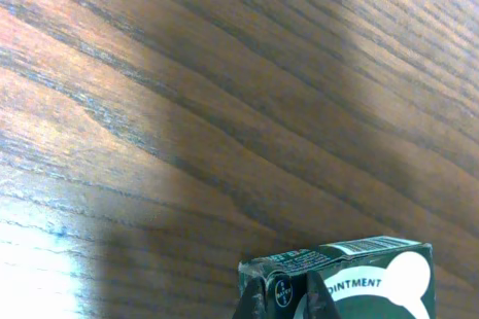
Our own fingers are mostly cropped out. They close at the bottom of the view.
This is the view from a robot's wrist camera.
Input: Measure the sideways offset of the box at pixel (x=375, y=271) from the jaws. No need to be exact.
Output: That's 3 centimetres to the right.
